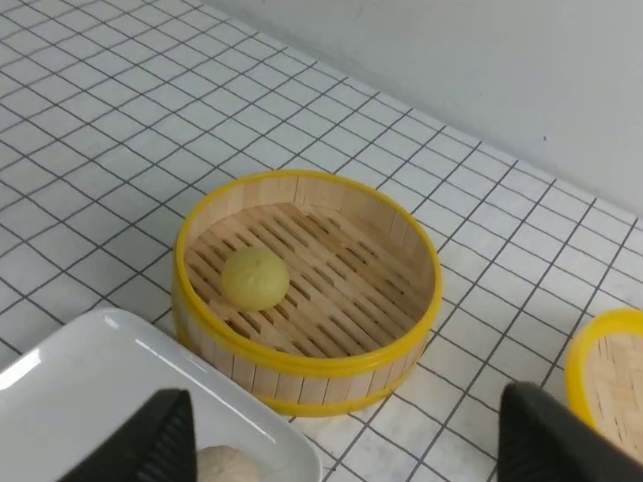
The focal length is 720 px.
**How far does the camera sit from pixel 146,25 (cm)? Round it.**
95

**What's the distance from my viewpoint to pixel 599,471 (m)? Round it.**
0.09

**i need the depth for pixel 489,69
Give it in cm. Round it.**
81

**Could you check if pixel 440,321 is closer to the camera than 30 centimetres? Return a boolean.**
False

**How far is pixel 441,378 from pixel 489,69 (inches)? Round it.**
15

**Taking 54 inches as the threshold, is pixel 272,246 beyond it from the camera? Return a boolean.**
False

